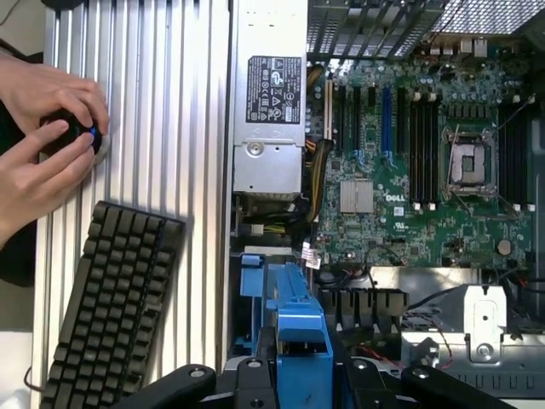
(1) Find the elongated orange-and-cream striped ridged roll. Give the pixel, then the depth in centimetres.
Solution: This photo doesn't show any elongated orange-and-cream striped ridged roll.
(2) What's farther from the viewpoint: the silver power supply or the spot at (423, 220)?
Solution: I think the spot at (423, 220).
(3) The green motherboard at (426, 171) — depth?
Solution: It's roughly 45.2 centimetres from the lens.
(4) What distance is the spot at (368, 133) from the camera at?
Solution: Close to 45.7 centimetres.
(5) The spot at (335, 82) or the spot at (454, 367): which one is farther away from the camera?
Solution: I'd go with the spot at (335, 82).
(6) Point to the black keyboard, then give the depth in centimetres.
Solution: (110, 311), 43.7 centimetres
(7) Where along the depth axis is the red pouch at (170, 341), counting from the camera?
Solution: I can't see the red pouch here.
